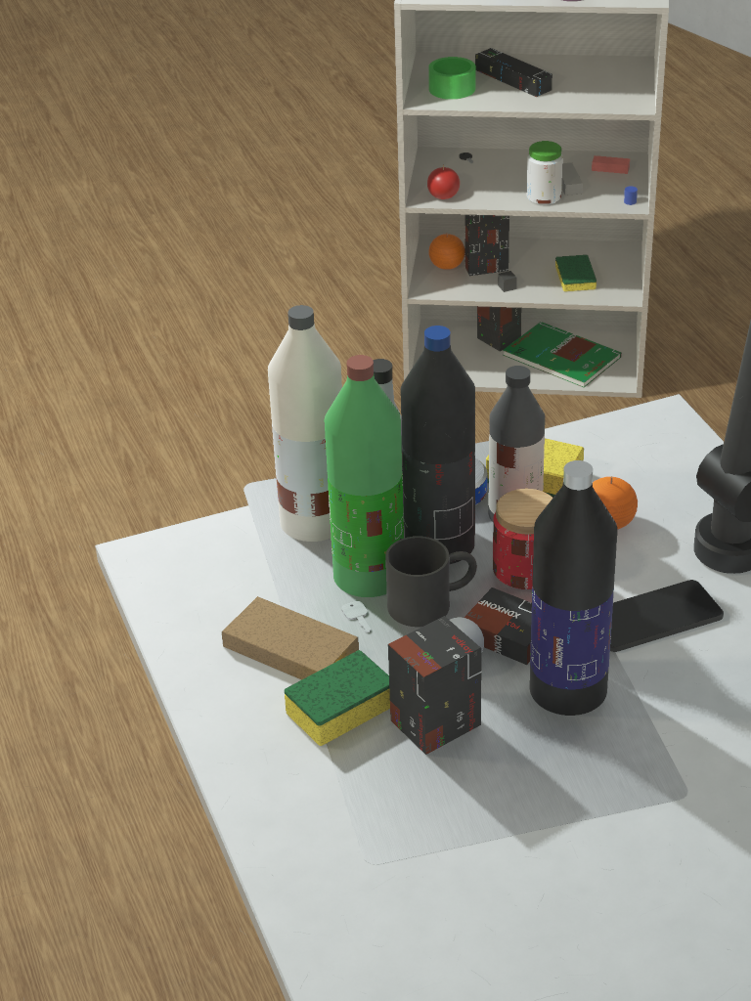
Operator: Guess how far point [608, 484] is from the lens.
Robot: Somewhere near 2.29 m.
Operator: Tell me whether the mug at [421, 580] is closer to the camera than point [38, 256]. Yes or no?
Robot: Yes
Operator: How far is point [358, 529] from where the picture was taken?
Robot: 2.16 m or so.
Operator: Say how far the mug at [421, 580] is from the box at [287, 639].
Robot: 0.17 m or so.
Operator: How far off is the box at [287, 639] from whoever took this picture?
Robot: Approximately 2.13 m.
Operator: Is the bottle at [572, 596] nearer than 4 m to the camera or not? Yes or no?
Robot: Yes
